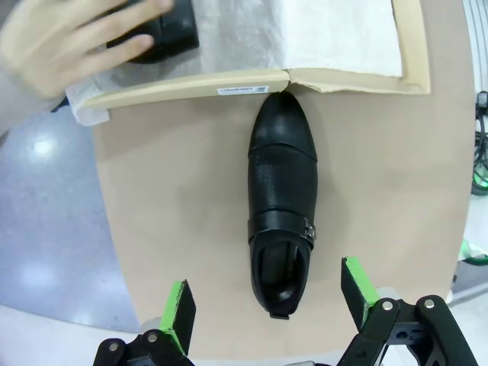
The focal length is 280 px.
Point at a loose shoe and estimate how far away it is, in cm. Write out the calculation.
Pixel: (267, 306)
Edge pixels: (248, 205), (315, 205)
Apparent size = 315 - 248 = 67 px
Actual size: about 8.1 cm
Distance from the camera = focal length * actual size / apparent size = 280 * 8.1 / 67 = 33.9 cm
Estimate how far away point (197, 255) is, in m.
0.403
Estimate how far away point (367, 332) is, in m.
0.081
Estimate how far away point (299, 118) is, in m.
0.316
